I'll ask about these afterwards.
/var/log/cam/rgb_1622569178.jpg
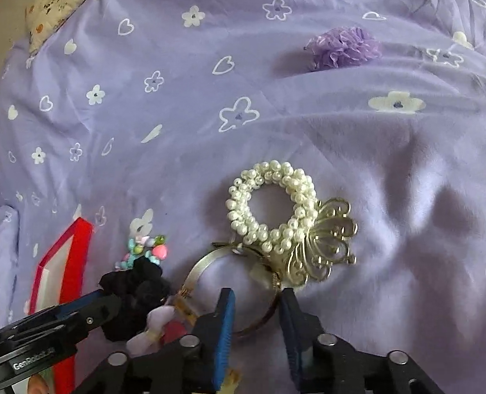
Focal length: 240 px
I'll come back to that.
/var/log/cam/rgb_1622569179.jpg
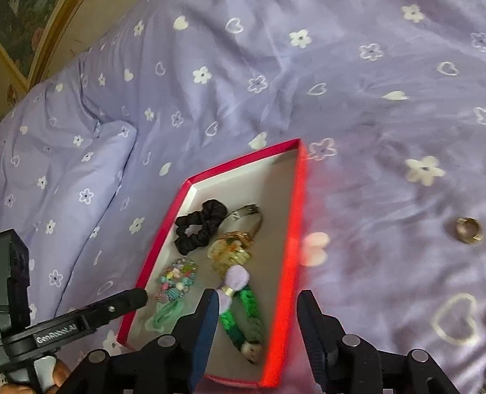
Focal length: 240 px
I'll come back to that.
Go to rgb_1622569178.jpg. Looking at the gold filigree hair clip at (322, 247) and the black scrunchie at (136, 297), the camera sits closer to the gold filigree hair clip.
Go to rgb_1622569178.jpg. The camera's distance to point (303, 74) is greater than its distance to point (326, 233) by 10cm.
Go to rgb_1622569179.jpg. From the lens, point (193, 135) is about 56cm away.
